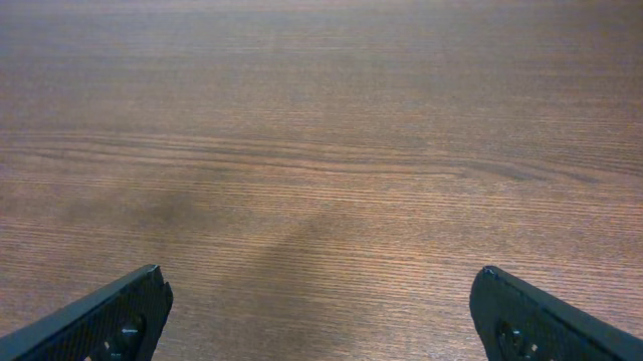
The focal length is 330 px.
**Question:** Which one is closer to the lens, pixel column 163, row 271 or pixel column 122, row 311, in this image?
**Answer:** pixel column 122, row 311

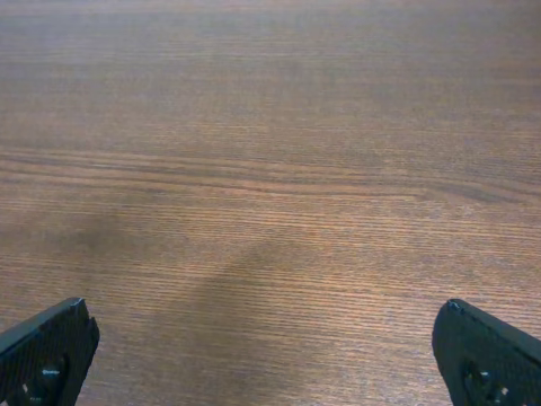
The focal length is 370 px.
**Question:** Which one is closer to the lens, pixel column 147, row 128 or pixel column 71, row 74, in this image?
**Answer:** pixel column 147, row 128

